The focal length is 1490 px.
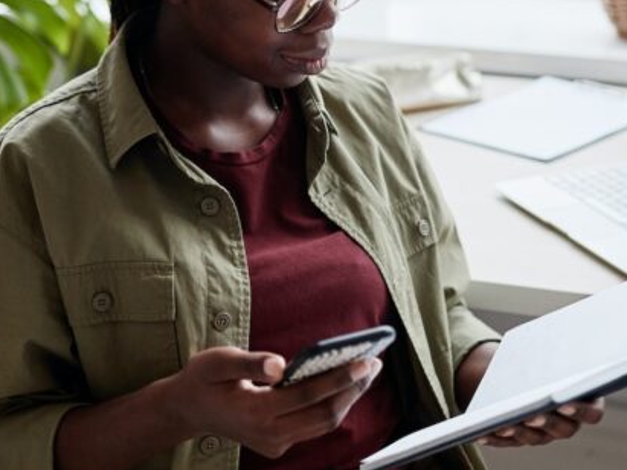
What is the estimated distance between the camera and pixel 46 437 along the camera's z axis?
3.99ft

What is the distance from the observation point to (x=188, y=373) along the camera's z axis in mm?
1154

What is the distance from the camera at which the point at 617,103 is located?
1993 millimetres

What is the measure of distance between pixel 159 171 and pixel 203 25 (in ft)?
0.43

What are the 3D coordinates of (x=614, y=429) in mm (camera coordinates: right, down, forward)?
(458, 296, 2272)

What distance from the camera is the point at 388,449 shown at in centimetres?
117

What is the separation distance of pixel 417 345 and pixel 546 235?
0.30 m

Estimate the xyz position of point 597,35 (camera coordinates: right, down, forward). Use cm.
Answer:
(43, -30, 222)

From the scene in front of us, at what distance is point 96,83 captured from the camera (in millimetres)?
1311

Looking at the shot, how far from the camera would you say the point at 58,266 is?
123 cm

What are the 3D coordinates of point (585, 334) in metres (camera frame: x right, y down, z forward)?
(0.23, 0.08, 1.24)

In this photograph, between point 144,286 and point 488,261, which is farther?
point 488,261

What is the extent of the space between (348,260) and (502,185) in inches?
17.5

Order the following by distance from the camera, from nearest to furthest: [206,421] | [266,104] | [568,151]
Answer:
[206,421] < [266,104] < [568,151]

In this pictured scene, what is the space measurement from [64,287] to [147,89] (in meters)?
0.20

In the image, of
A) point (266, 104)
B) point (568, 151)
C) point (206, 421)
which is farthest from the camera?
point (568, 151)

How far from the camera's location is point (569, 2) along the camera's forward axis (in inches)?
95.4

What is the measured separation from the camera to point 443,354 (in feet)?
4.67

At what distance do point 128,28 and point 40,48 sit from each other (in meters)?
0.76

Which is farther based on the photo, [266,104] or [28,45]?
[28,45]

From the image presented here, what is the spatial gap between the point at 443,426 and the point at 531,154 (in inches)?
28.4

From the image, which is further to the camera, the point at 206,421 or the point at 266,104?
the point at 266,104

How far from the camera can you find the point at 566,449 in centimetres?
229
